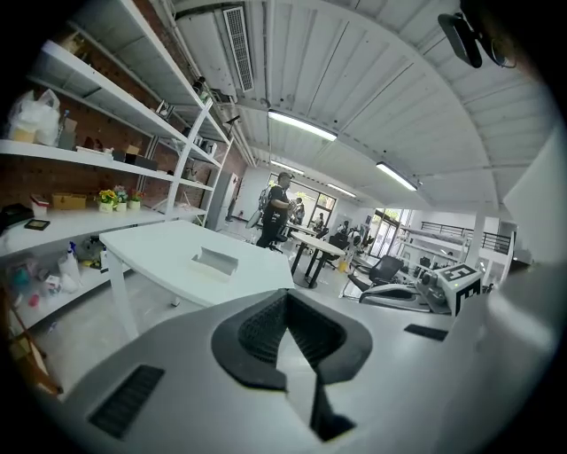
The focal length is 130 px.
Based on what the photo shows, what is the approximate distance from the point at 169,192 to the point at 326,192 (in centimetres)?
462.8

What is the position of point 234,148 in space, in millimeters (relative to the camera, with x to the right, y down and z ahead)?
(-1463, -2312, 3560)

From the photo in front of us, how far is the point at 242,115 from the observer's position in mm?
2480

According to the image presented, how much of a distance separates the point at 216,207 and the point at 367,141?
11.301 feet

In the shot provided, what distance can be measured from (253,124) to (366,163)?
287.9 centimetres

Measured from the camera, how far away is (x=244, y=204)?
4.965 metres

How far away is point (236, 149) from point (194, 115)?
274.3 centimetres

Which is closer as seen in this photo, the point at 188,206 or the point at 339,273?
the point at 188,206

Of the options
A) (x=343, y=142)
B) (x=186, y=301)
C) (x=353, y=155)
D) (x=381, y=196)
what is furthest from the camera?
(x=381, y=196)

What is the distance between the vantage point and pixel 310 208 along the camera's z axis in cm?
481.3

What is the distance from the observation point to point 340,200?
468.6cm

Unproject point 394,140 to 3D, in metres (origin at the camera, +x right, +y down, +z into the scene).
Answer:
(1.901, -1.446, 1.643)

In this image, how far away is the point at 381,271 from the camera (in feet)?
5.713

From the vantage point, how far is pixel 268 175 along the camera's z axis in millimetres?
4877

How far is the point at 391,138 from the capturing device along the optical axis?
1.648 metres

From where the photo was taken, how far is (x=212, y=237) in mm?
743
